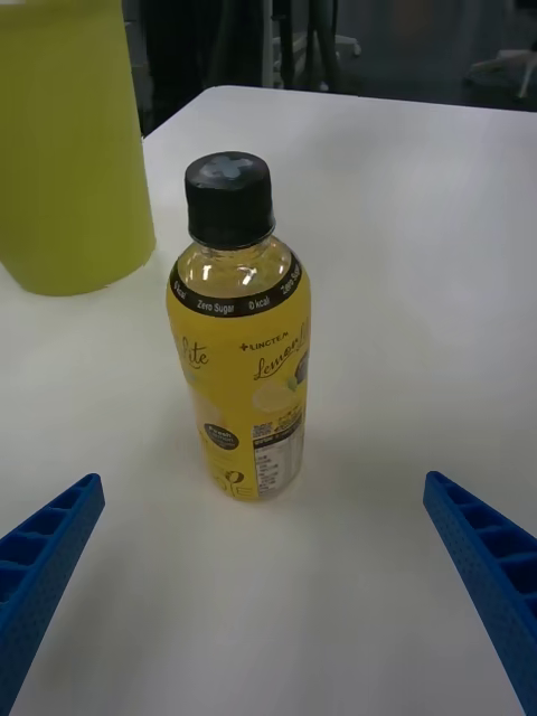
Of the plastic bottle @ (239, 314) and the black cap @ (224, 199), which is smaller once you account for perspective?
the black cap
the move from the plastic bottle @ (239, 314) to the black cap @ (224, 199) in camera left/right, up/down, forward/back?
0.4 cm left / 3.6 cm up / 2.2 cm back
